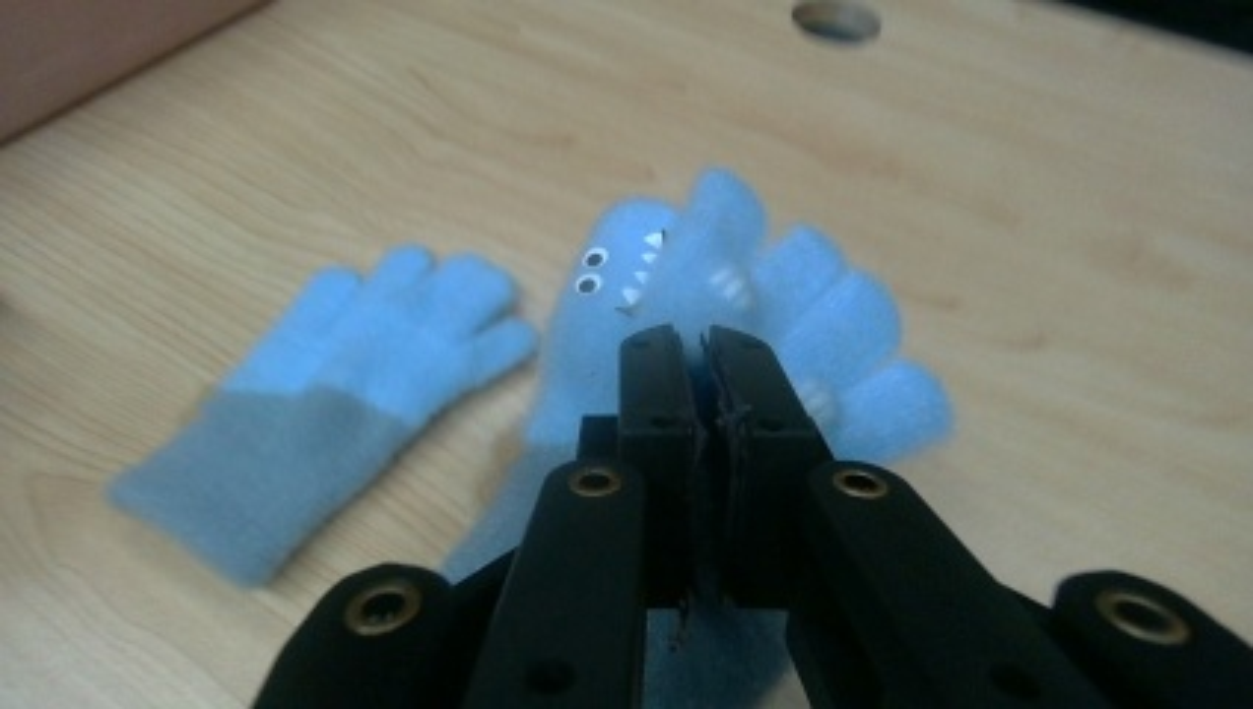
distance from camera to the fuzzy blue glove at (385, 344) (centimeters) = 21.5
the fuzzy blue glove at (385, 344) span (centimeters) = 12.7
